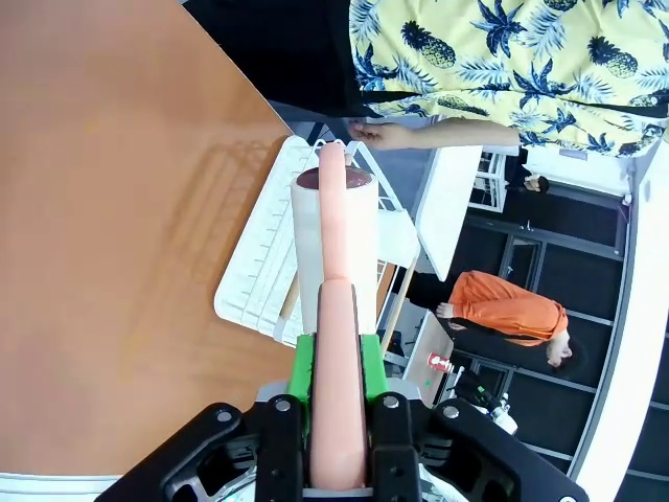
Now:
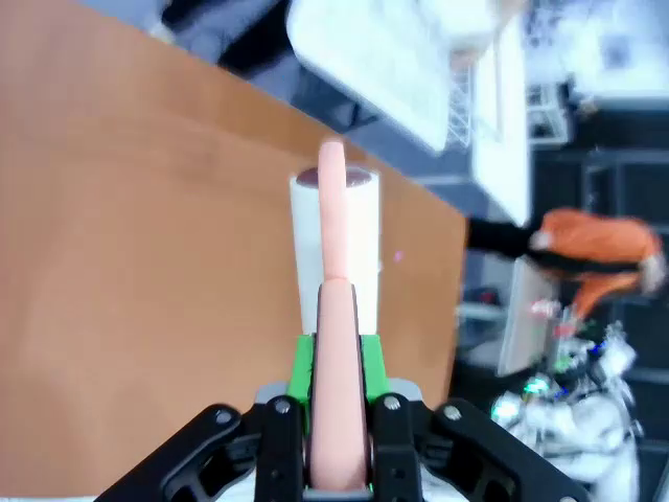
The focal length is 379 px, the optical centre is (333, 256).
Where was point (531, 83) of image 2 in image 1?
[484, 149]
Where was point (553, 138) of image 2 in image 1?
[489, 206]
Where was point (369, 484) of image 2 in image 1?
on the gripper
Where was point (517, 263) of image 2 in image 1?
[428, 314]
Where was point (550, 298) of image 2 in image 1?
[450, 352]
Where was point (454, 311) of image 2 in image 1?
hidden
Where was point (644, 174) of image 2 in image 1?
[568, 259]
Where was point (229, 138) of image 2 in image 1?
[213, 121]
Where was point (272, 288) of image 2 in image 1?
[210, 284]
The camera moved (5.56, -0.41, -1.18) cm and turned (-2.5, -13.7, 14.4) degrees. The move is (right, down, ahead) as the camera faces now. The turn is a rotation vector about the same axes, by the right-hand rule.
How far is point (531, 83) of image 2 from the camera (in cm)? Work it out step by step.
In image 1: (484, 149)
Lens distortion: too large to triangulate
Depth by eye ≈ 324.5 cm
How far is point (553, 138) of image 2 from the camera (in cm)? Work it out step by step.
In image 1: (489, 206)
Lens distortion: too large to triangulate
Depth by eye ≈ 410.1 cm
